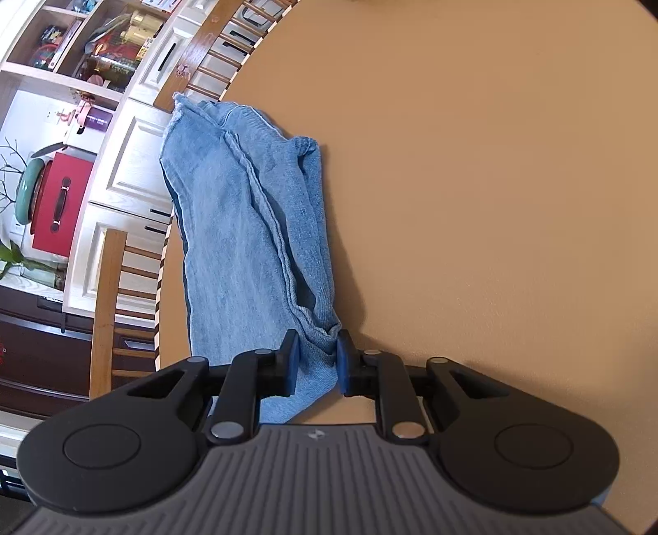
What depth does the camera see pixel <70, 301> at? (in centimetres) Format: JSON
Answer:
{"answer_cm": 88.2}
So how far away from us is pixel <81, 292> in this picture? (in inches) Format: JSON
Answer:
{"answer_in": 35.9}
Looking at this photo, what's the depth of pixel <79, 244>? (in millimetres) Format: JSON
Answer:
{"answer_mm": 870}
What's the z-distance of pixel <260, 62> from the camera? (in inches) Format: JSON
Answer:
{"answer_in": 15.1}
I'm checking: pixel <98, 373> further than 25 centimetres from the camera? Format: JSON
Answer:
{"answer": true}
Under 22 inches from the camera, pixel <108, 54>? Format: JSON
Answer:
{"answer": false}
